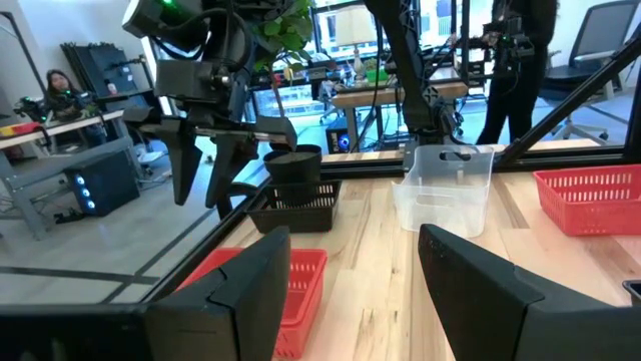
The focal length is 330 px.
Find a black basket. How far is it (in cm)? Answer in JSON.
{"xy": [274, 211], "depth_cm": 52.9}
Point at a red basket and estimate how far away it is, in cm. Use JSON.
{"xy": [579, 204], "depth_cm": 41.7}
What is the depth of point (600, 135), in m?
2.804
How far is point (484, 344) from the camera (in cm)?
7.0
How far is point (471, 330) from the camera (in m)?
0.075
